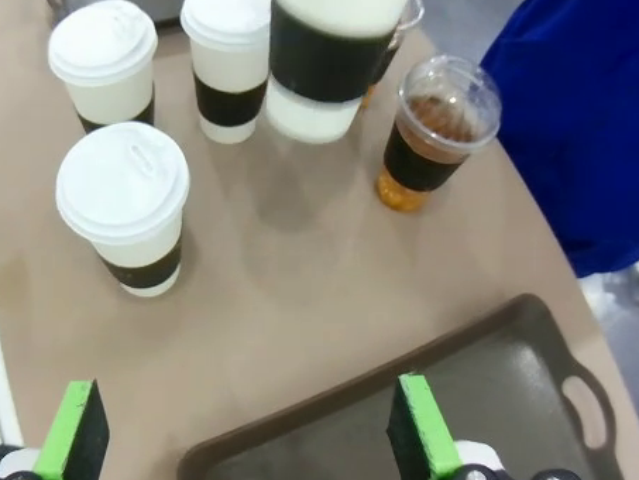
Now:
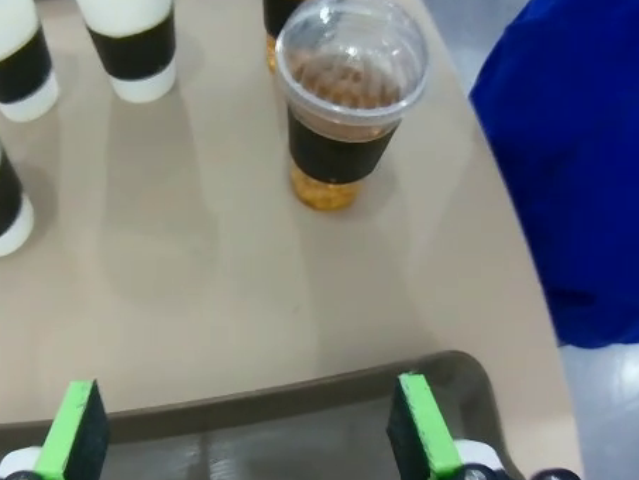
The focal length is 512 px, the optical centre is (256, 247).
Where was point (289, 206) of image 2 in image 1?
[381, 213]
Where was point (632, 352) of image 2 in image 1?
[590, 282]
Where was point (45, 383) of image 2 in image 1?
[238, 392]
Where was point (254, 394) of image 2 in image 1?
[409, 354]
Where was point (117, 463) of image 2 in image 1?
[320, 437]
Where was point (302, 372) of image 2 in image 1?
[427, 332]
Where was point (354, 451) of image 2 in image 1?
[476, 379]
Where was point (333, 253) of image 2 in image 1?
[421, 242]
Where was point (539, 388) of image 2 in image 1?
[573, 311]
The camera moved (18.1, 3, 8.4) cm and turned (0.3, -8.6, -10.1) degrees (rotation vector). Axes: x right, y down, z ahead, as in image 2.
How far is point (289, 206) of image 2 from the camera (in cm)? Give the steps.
In image 1: (381, 213)
Lens distortion: small
Without the rotation = (381, 213) rotated by (-0.3, 8.6, 10.1) degrees = (470, 245)
Parallax in x = 470 - 289 = 181 px
Pixels from centre = 470 - 256 = 214 px
Depth = (focal length · move right - pixels from centre · move ahead) / parallax = (512 · 18.1 - 214 · 8.4) / 181 = (9267.2 - 1797.6) / 181 = 7469.6 / 181 = 41.3 cm
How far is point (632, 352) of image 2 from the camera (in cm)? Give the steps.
In image 1: (590, 282)
Lens distortion: too large to triangulate
Estimated depth ≈ 126.1 cm
